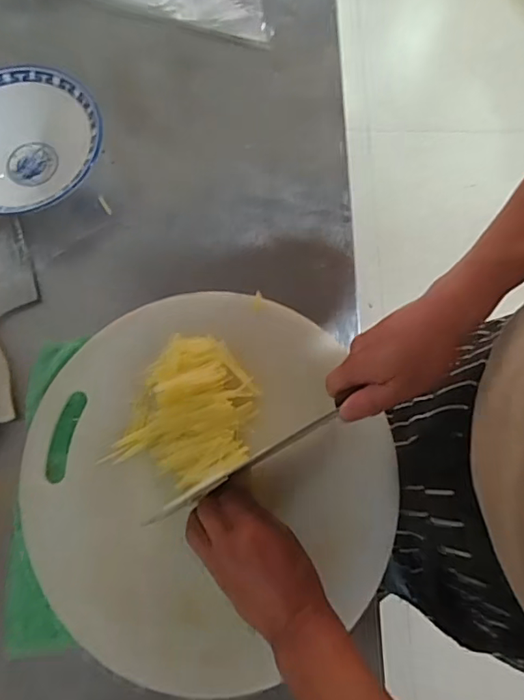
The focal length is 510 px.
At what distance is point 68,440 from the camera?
54.3 cm

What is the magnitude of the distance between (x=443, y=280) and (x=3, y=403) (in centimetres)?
44.9

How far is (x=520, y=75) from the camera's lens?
5.731ft

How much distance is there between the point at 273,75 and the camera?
662 millimetres

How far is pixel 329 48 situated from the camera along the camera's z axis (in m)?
0.675

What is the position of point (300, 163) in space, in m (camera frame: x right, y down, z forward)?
(0.047, -0.251, 0.636)

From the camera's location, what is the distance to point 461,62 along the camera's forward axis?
1726 millimetres

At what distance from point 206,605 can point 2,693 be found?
0.199 metres

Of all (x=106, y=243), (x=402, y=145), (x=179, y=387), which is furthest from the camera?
(x=402, y=145)

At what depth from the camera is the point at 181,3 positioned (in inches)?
25.97

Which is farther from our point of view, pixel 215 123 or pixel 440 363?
pixel 215 123

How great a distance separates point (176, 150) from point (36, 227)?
0.199 metres

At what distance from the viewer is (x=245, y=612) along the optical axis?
1.516 ft

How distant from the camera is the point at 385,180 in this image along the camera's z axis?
5.364ft

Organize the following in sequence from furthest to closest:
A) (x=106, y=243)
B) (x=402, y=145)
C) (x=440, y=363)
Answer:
(x=402, y=145), (x=106, y=243), (x=440, y=363)

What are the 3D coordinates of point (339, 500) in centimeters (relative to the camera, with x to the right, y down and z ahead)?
(7.3, 13.8, 53.7)

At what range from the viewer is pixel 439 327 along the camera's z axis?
427mm

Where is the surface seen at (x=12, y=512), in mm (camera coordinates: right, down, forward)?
(-254, 154, 526)

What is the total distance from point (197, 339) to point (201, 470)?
0.131 meters

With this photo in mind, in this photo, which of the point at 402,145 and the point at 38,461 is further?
the point at 402,145

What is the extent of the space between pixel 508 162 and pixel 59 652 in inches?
68.48

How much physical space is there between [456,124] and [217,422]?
166.2 centimetres

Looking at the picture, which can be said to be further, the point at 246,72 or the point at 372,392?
the point at 246,72
